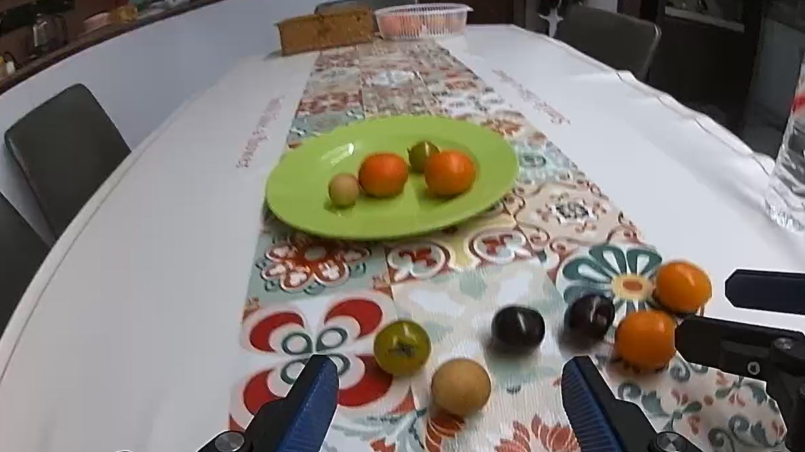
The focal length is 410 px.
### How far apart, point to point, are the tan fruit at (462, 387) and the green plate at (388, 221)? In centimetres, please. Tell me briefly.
15.4 centimeters or so.

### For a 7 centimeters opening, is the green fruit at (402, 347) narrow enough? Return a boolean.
true

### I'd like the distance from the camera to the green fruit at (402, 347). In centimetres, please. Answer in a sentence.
I'd estimate 19.1 centimeters.

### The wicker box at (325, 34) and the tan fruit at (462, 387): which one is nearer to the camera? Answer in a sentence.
The tan fruit is closest.

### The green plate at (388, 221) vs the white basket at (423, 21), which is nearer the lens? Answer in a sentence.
The green plate is the nearer one.

